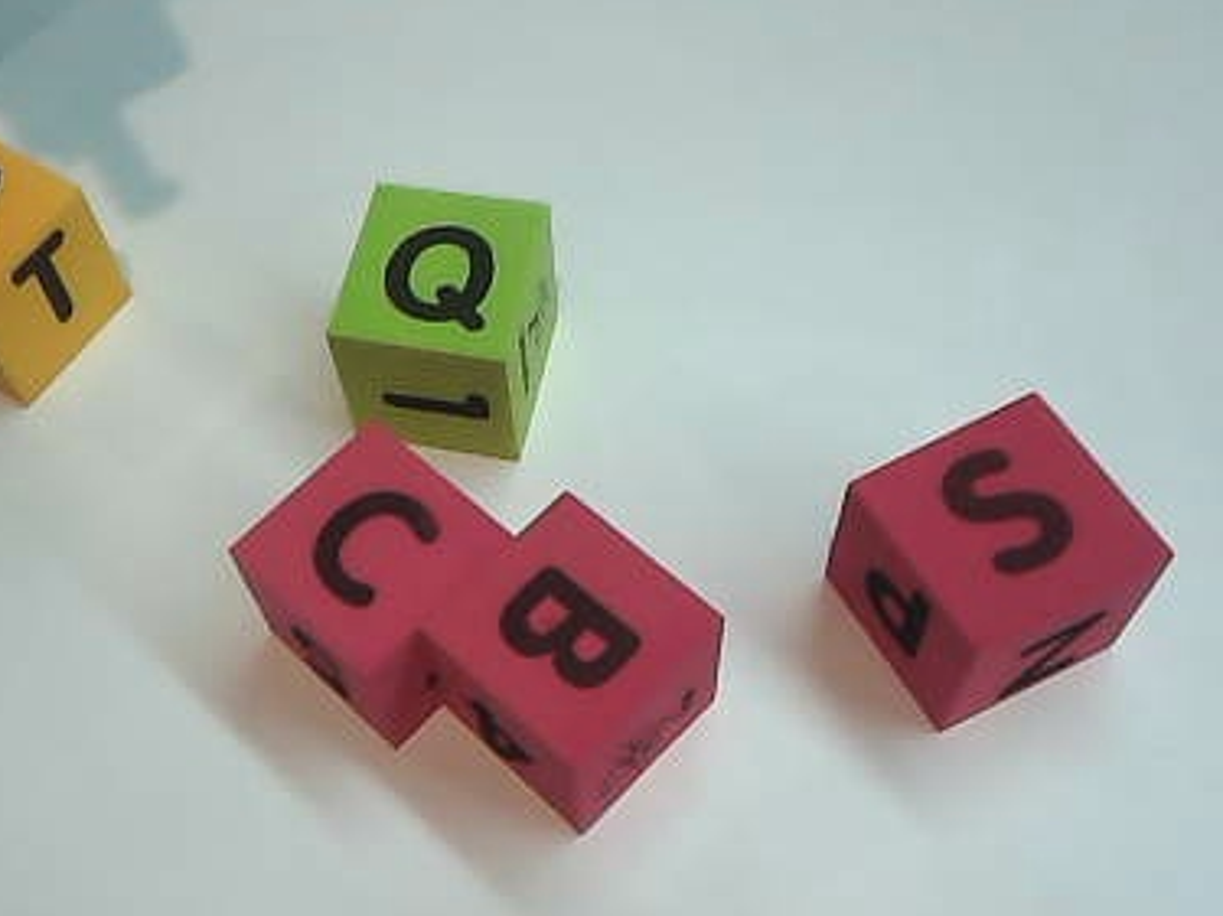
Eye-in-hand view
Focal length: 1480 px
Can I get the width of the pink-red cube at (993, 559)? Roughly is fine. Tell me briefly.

Maybe 0.07 metres.

